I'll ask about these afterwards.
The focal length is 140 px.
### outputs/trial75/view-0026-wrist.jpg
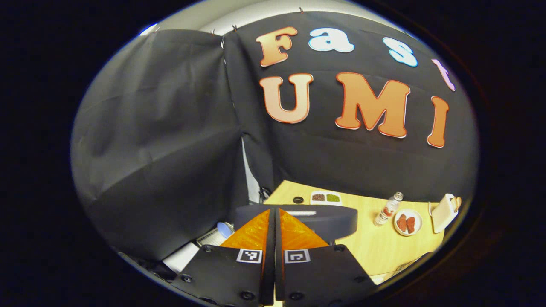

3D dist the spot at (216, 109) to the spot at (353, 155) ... 84.6 cm.
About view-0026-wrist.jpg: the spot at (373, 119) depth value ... 46.1 cm.
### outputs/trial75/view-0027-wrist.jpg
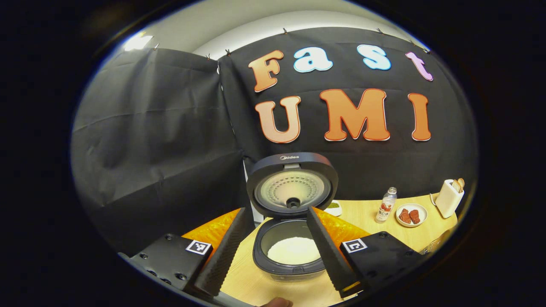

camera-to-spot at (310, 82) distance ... 63.8 cm.
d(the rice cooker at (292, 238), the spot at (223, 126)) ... 91.7 cm.
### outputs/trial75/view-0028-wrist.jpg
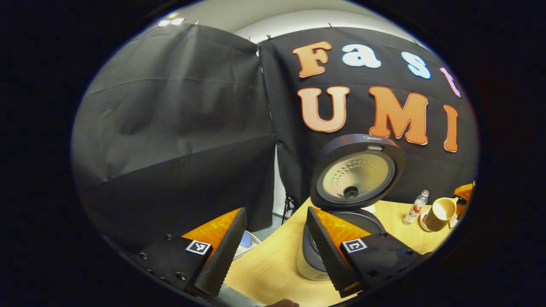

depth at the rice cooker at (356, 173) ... 27.1 cm.
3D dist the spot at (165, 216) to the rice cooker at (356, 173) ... 73.1 cm.
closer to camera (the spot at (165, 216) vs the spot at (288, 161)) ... The spot at (165, 216).
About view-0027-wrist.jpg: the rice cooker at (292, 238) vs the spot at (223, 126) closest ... The rice cooker at (292, 238).
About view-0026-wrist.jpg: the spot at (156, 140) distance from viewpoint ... 44.2 cm.
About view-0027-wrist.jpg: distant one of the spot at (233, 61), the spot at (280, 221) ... The spot at (233, 61).
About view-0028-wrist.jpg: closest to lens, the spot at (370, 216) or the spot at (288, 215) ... The spot at (370, 216).
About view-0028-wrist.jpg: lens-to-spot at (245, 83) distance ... 77.8 cm.
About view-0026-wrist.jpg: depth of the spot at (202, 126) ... 68.3 cm.
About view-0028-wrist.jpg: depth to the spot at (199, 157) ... 53.3 cm.
